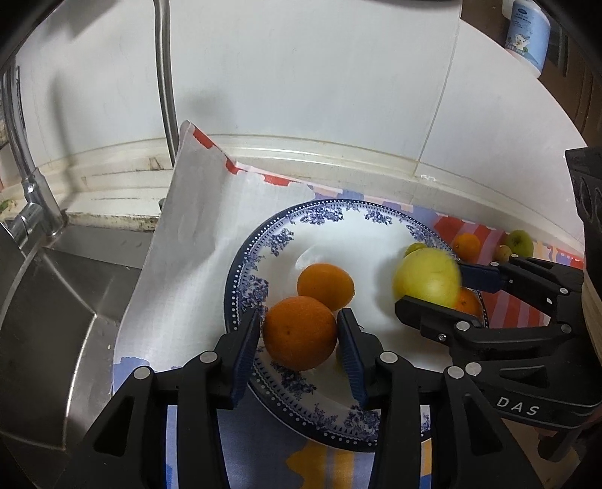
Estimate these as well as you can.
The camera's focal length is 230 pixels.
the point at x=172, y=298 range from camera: 0.153 m
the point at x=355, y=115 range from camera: 0.191 m
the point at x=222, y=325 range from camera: 0.152 m
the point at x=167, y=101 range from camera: 0.105 m
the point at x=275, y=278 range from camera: 0.167 m
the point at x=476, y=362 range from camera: 0.064 m
